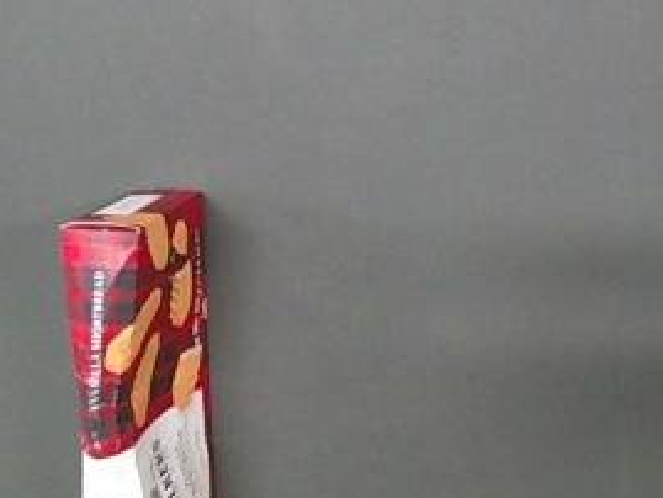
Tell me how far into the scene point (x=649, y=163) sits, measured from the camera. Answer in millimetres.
roughly 521 millimetres

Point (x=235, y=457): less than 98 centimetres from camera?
yes

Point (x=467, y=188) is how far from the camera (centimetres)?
roughly 53.8 centimetres

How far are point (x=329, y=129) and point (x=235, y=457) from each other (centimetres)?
roughly 20.5 centimetres

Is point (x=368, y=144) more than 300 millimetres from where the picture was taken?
yes

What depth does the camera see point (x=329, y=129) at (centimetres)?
roughly 54.2 centimetres

